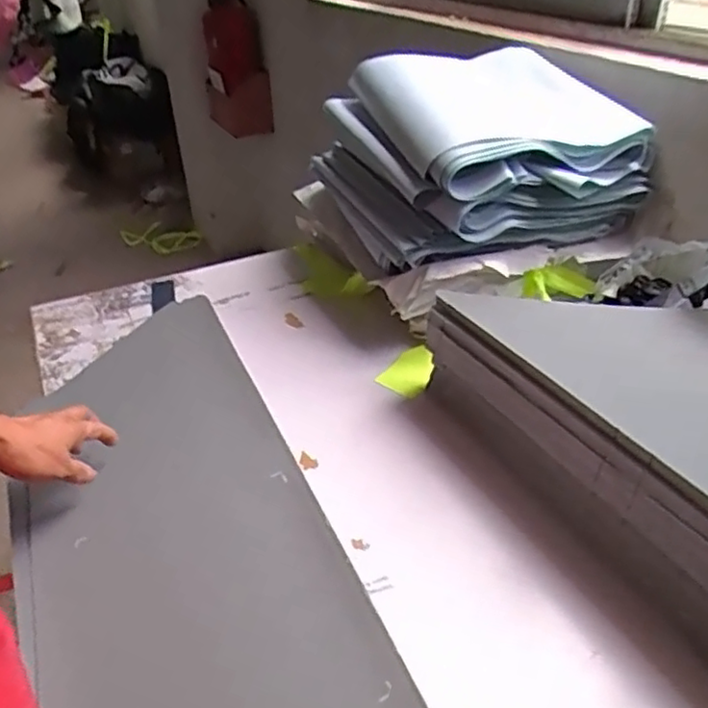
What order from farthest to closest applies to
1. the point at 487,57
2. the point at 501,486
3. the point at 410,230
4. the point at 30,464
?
the point at 487,57, the point at 410,230, the point at 501,486, the point at 30,464

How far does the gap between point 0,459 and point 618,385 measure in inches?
25.08

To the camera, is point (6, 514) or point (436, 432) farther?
point (436, 432)

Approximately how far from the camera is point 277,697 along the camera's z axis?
0.506m

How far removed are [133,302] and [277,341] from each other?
0.249 meters

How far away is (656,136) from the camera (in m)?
0.865

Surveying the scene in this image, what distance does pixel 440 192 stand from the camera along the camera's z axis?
820 millimetres

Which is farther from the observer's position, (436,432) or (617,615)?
(436,432)

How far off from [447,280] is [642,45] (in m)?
0.555

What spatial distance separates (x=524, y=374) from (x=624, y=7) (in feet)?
2.559

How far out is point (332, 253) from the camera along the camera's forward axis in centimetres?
113.0

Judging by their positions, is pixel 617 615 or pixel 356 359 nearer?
pixel 617 615

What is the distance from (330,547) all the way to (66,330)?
589 millimetres

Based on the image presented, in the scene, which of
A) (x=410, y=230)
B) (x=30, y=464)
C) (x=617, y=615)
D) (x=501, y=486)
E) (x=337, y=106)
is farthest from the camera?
(x=337, y=106)

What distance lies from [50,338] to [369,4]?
114.1cm

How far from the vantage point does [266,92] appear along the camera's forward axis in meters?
2.067

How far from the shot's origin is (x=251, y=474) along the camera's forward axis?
2.275ft

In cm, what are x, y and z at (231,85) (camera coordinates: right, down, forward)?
(-38.1, -83.6, 205.3)

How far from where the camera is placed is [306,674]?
517 millimetres

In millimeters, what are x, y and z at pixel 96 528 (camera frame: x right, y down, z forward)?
(-248, 168, 636)

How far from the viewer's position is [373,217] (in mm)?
912

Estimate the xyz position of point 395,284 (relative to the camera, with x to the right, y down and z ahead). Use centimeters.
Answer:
(5.5, -9.2, 87.4)

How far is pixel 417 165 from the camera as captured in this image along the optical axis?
83.7 centimetres
